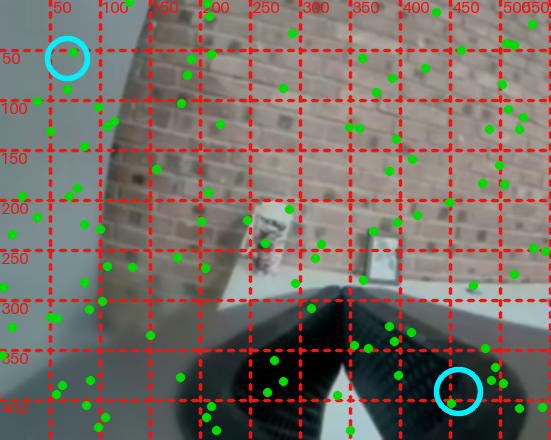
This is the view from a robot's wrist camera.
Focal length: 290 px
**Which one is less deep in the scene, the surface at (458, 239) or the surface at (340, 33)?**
The surface at (340, 33)

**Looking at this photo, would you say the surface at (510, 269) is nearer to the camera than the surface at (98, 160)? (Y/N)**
N

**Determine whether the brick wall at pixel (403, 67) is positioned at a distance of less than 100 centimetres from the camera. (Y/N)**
Y

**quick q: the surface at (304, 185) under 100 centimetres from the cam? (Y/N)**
Y

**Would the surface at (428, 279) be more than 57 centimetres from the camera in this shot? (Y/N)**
Y

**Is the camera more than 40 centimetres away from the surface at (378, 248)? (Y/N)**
Y

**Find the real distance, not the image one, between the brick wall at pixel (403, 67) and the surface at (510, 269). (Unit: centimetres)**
About 83.9 centimetres

